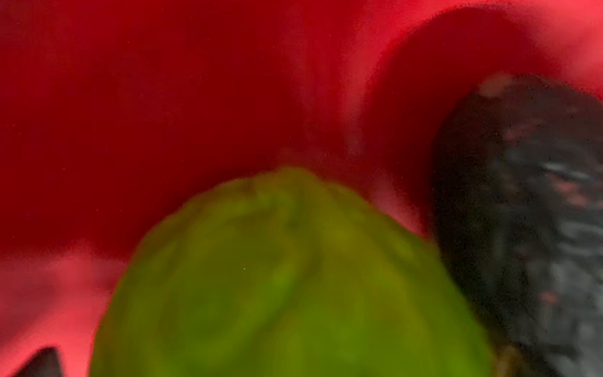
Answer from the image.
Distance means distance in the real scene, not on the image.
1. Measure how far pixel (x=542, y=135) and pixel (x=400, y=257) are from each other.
34 millimeters.
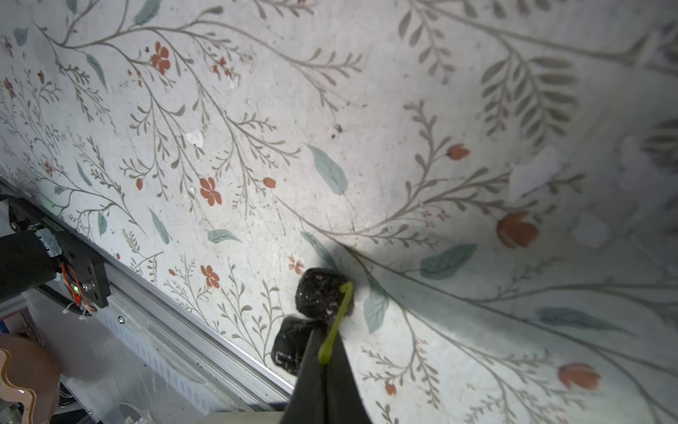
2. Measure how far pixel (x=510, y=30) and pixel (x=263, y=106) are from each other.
95 millimeters.
